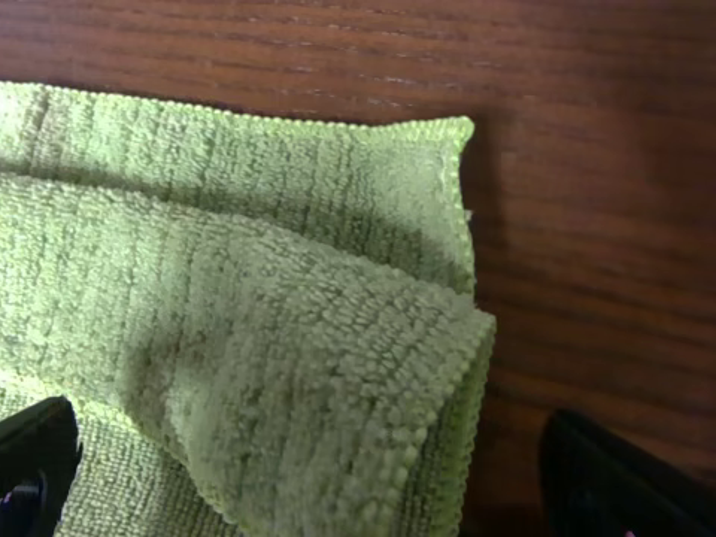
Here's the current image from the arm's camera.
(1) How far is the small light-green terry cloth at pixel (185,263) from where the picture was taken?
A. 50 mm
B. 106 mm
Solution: B
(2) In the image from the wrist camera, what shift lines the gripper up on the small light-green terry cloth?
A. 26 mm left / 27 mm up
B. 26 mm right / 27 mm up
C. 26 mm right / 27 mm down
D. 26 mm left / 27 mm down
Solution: A
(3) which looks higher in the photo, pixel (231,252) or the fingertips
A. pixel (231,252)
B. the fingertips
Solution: A
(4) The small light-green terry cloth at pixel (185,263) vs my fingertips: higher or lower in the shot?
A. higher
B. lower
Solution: A
